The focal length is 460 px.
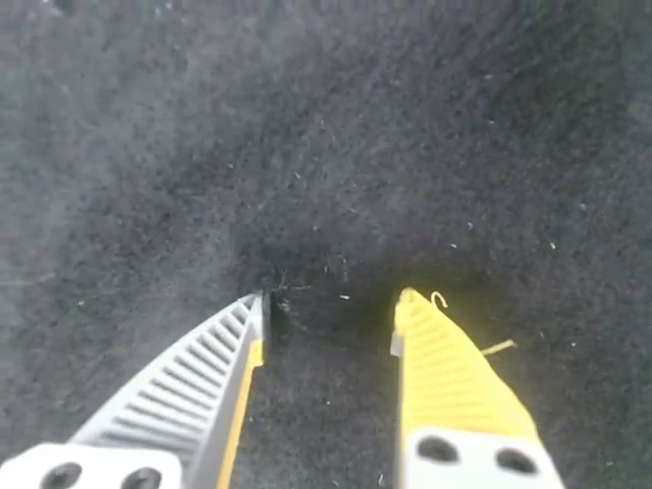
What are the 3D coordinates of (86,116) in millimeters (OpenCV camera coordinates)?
(-59, -31, 121)

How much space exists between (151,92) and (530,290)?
4.68 inches

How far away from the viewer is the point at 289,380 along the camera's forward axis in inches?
5.67

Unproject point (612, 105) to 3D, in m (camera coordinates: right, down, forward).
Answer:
(0.078, -0.035, 0.121)

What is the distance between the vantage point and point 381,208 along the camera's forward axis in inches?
5.09

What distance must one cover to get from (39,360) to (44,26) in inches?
3.74

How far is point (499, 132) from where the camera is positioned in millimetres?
123

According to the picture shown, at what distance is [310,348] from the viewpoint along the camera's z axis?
0.141m

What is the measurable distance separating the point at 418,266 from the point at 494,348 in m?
0.036

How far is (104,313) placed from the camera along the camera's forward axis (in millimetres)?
138

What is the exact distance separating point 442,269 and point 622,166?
0.055 meters

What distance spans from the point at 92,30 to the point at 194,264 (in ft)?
0.214

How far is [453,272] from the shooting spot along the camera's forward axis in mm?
135

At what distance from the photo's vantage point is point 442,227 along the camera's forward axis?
13.1cm

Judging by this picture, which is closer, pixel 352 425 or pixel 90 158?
pixel 90 158

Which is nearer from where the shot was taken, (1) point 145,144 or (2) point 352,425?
(1) point 145,144

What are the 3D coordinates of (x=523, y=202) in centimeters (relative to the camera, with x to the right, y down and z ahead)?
(5.8, -1.0, 12.9)

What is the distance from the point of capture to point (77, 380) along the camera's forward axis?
0.473ft

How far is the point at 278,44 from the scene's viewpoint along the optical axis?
0.384 feet

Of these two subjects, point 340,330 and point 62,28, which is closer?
point 62,28

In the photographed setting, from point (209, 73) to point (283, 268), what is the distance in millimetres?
56
